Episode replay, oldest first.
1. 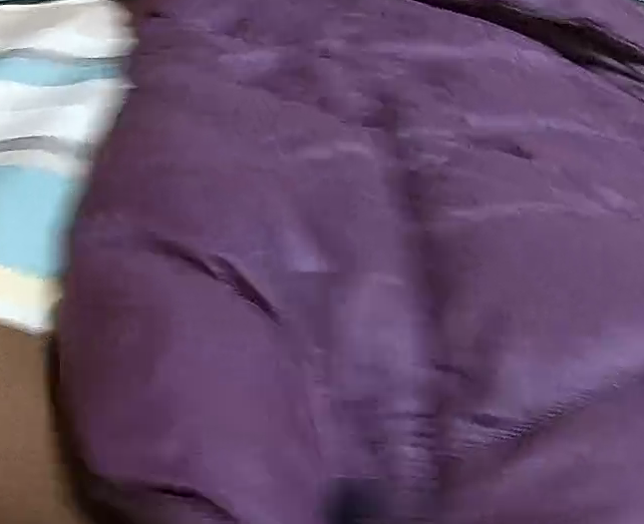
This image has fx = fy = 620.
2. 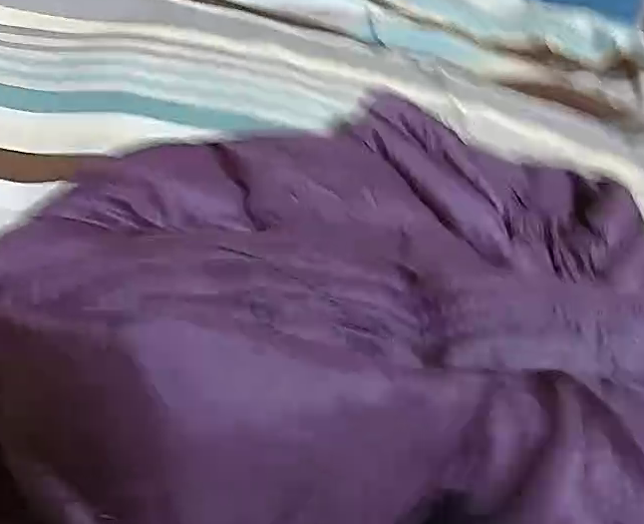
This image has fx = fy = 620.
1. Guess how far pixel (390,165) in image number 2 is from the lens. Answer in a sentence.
Its depth is about 28.6 centimeters.
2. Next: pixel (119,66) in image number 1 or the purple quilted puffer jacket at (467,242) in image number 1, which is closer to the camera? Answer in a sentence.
The purple quilted puffer jacket at (467,242) in image number 1 is in front.
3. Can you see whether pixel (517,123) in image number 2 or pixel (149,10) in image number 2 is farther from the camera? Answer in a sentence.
It would be pixel (517,123) in image number 2.
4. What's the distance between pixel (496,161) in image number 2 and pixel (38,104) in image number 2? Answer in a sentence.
It comes to 23.3 centimeters.
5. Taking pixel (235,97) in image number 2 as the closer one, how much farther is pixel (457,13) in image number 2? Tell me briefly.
Close to 60.4 centimeters.
